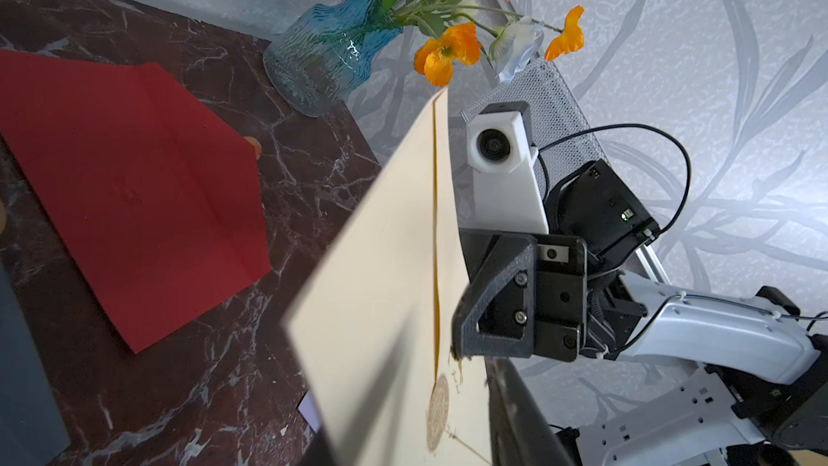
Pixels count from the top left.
(1) Where would you grab the red envelope near (138, 169), its left or right side, to pull it in toward the middle of the image? Answer in JSON.
Solution: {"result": "right"}
(2) Which way do you tap the red envelope near (138, 169), right or left in this view, to open the gap between it and the cream paper envelope near (401, 400)? Answer in JSON.
Solution: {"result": "left"}
(3) If the image is read out row by row starting from the top, is the red envelope near (138, 169) reached after the cream paper envelope near (401, 400)? Answer in JSON.
Solution: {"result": "no"}
(4) For an observer way out past the cream paper envelope near (401, 400) and the red envelope near (138, 169), facing the camera, which would be the foreground object, the red envelope near (138, 169) or the cream paper envelope near (401, 400)? Answer in JSON.
Solution: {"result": "the red envelope"}
